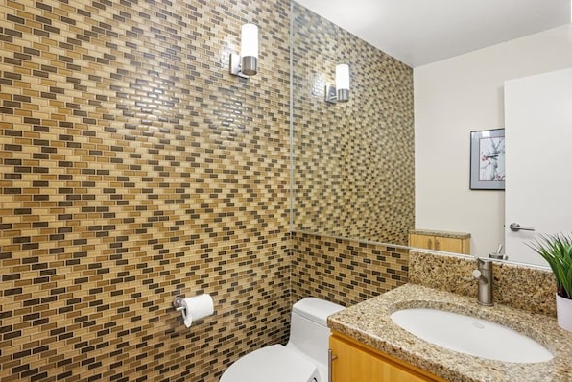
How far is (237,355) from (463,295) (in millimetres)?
1174

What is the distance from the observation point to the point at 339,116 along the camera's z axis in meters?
1.82

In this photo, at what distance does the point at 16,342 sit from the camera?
42.3 inches

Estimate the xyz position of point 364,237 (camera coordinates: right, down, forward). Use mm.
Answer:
(411, 244, 1614)

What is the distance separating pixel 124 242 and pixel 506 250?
1.53 metres

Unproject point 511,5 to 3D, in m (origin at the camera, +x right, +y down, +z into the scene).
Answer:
(0.88, -0.72, 1.20)

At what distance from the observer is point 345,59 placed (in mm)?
1756

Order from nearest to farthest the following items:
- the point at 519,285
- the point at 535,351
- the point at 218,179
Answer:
the point at 535,351, the point at 519,285, the point at 218,179

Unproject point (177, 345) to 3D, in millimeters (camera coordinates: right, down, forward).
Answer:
(-510, 721, 1444)

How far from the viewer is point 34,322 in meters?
1.11

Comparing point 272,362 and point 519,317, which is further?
point 272,362

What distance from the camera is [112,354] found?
4.15 ft

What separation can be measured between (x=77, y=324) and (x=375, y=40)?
6.23 ft

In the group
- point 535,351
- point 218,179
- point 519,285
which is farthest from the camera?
point 218,179

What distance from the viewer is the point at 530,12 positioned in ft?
3.75

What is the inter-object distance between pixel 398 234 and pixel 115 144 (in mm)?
1325

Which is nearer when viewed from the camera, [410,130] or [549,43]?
[549,43]

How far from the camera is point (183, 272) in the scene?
1.48 m

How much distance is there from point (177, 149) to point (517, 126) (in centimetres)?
143

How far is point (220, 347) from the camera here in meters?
1.60

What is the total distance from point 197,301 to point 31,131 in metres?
0.94

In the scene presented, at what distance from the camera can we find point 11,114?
3.51ft

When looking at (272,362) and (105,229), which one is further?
(272,362)
